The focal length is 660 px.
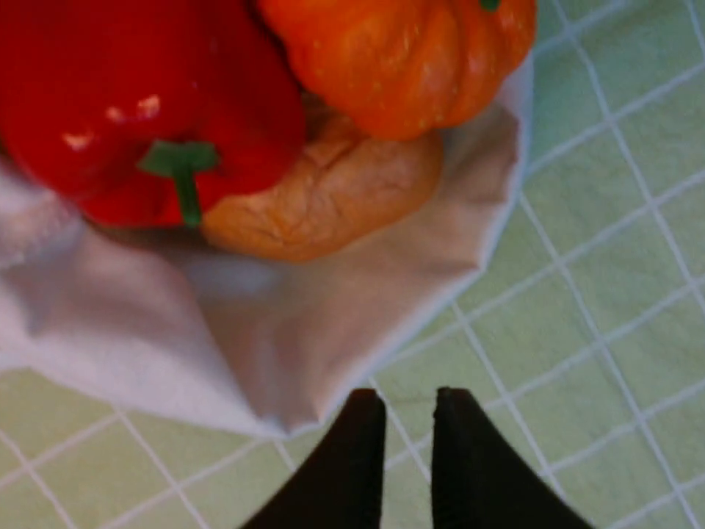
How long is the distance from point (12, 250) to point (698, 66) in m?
0.271

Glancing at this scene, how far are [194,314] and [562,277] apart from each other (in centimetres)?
16.3

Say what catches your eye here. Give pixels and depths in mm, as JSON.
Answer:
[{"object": "red pepper", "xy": [139, 96], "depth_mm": 162}, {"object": "orange pumpkin", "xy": [396, 65], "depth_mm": 181}]

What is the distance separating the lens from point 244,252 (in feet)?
0.758

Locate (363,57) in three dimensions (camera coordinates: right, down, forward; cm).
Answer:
(0.3, -5.5, 17.7)

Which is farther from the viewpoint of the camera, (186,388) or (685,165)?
(685,165)

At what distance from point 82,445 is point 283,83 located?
7.40 inches

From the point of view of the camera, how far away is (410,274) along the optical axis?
24.2 cm

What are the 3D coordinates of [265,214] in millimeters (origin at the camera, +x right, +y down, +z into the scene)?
(-28, -16, 217)

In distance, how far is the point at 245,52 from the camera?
0.589ft

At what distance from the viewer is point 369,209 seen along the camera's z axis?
0.733ft

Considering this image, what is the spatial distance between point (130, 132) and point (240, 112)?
2.8 centimetres

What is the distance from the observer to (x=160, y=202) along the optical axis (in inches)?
7.66

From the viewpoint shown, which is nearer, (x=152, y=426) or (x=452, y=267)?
(x=452, y=267)

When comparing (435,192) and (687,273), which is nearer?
(435,192)

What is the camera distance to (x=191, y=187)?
0.184 m

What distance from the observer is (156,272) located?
0.206 meters

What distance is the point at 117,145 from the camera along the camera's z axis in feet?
0.547
